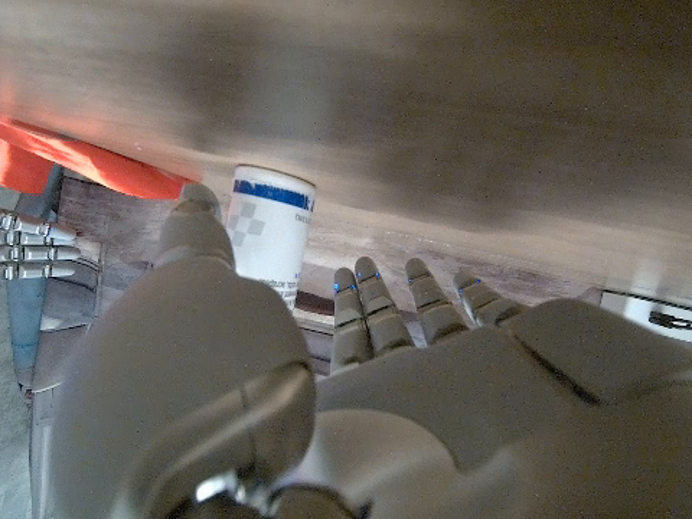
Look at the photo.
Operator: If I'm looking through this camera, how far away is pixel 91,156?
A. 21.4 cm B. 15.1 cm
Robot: A. 21.4 cm
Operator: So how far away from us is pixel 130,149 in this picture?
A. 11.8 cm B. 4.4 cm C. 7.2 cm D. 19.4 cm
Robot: D. 19.4 cm
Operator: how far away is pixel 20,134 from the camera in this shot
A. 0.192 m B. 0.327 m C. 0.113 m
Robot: A. 0.192 m
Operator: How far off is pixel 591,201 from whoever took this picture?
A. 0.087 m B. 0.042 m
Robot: A. 0.087 m
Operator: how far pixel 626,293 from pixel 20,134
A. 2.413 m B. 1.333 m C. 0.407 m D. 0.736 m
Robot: D. 0.736 m
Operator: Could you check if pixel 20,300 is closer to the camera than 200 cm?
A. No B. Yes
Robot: B. Yes
